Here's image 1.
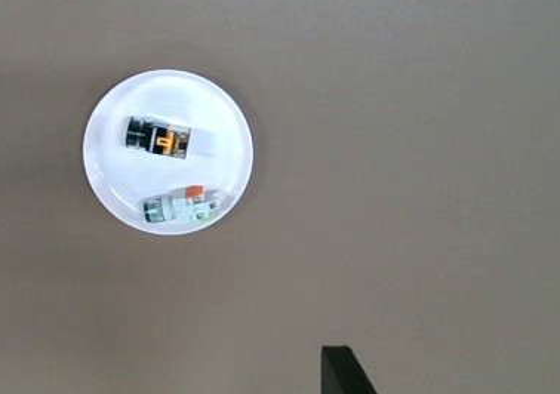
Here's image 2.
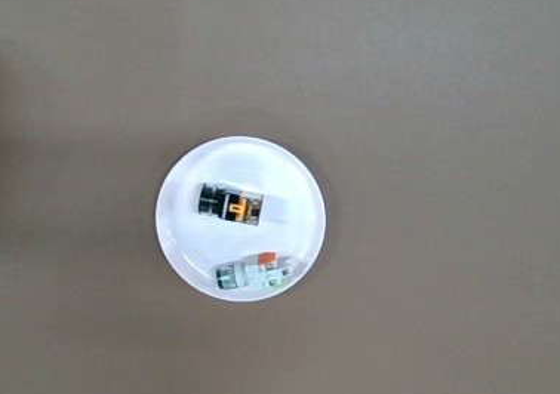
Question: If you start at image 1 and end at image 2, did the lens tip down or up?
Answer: up

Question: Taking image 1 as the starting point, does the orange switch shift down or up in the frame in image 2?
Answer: down

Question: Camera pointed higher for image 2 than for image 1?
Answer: yes

